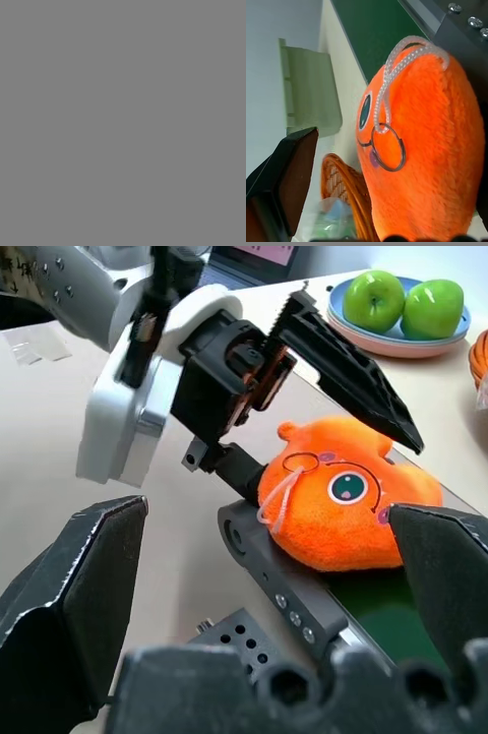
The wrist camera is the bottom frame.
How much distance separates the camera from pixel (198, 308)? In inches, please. That's 7.0 inches.
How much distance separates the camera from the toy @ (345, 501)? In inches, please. That's 7.7 inches.
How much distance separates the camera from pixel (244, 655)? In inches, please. That's 8.3 inches.
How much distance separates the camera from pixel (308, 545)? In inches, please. That's 7.7 inches.
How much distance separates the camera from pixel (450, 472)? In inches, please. That's 14.1 inches.
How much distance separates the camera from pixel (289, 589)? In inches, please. That's 8.0 inches.
